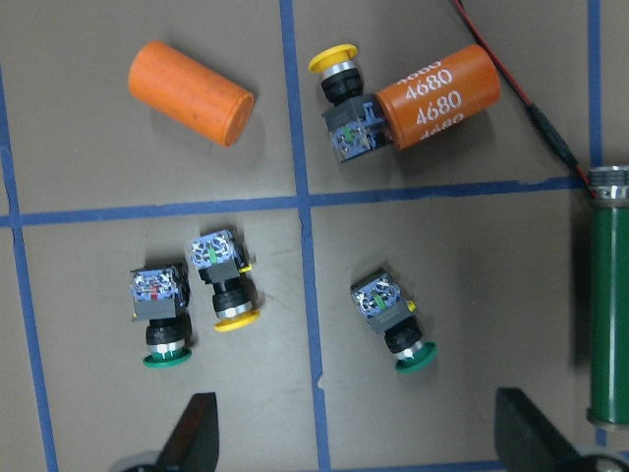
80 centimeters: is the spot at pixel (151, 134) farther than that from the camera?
no
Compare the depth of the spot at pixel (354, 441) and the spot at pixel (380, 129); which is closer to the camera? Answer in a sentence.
The closer one is the spot at pixel (380, 129).
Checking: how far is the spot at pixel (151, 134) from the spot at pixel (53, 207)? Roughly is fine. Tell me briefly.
Somewhere around 10 centimeters.
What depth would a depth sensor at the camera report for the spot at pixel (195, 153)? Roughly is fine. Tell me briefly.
About 37 centimeters from the camera.
